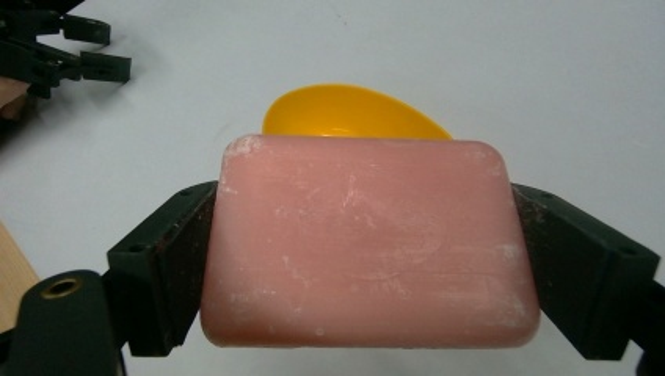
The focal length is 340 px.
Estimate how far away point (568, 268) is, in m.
0.071
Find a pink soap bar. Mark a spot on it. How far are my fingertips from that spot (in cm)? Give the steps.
Where the fingertips would meet: pixel (358, 207), depth: about 11.2 cm
Pink soap bar: pixel (367, 256), depth: about 7.6 cm
Forward = object depth - fingertip depth = 7.6 - 11.2 = -3.6 cm
Right of the fingertips: about -0.1 cm
Down from the fingertips: about 0.9 cm
Straight-line distance = sqrt(forward^2 + right^2 + down^2) = sqrt((-3.6)^2 + (-0.1)^2 + 0.9^2) = 3.7 cm
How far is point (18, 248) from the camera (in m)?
0.254
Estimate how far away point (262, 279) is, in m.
0.074
